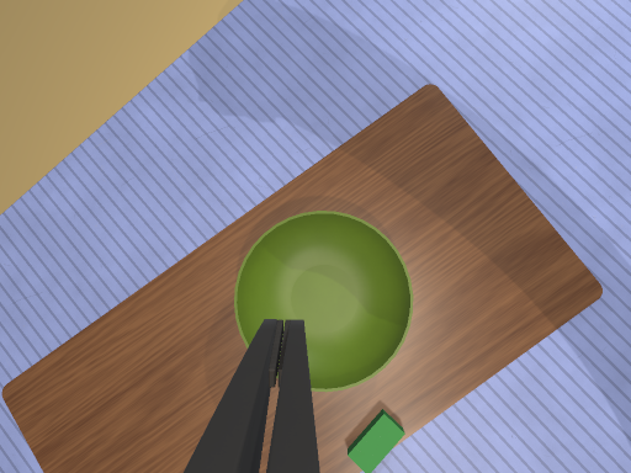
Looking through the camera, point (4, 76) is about 1309mm away.
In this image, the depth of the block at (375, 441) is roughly 450mm.
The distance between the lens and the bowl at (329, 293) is 489mm.
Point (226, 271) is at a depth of 505mm.
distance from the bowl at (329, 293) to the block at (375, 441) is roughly 160mm
